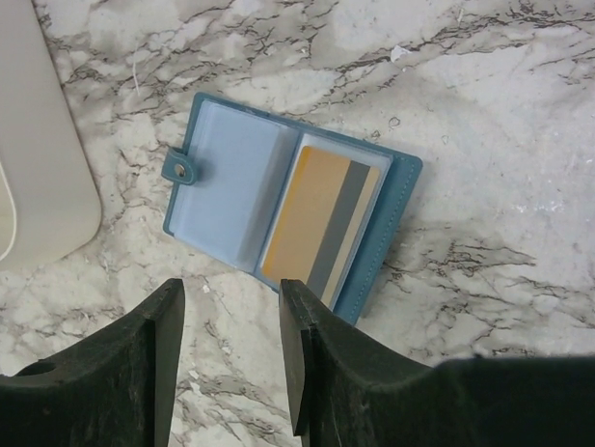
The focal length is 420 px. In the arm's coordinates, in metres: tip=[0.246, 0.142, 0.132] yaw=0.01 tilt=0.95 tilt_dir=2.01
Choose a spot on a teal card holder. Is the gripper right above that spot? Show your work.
Teal card holder: pixel (226, 193)
Spot straight below the gripper: (325, 260)
Error right in the picture: about -0.070 m
Error up in the picture: about 0.040 m
Picture right, in the arm's axes = (cos(yaw), sin(yaw)) = (cos(0.01), sin(0.01)) = (1.000, 0.010)
Picture up, in the arm's axes = (-sin(yaw), cos(yaw)) = (-0.010, 1.000)
Move = error right * picture right + error up * picture up = -0.070 * (1.000, 0.010) + 0.040 * (-0.010, 1.000) = (-0.070, 0.039) m
Target = tip + move = (0.246, 0.142) + (-0.070, 0.039) = (0.176, 0.181) m
Length of the move = sqrt((-0.070)^2 + 0.039^2) = 0.080 m
Lined up (within 0.02 m)? 0.080 >= 0.02, so no
